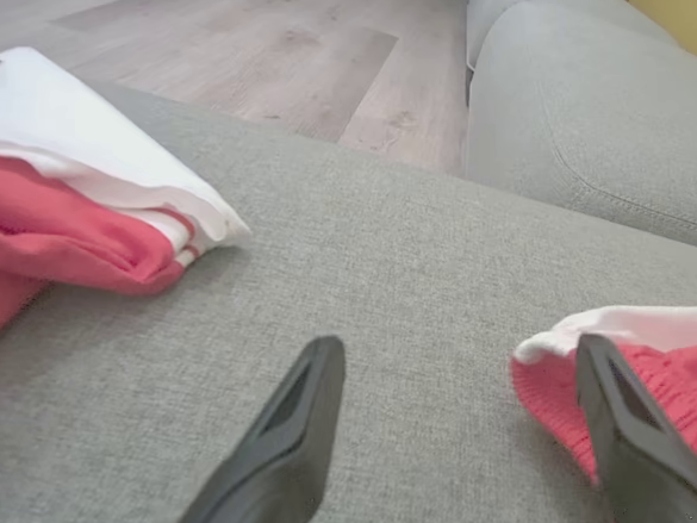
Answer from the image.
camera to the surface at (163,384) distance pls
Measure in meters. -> Approximately 0.170 m
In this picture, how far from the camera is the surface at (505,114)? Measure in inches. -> Approximately 31.8 in
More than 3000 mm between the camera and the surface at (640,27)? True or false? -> False
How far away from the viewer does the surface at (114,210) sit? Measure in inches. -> Approximately 8.1 in
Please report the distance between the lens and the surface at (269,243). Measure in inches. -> Approximately 9.4 in
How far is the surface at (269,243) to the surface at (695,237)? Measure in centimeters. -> Approximately 43.2 cm
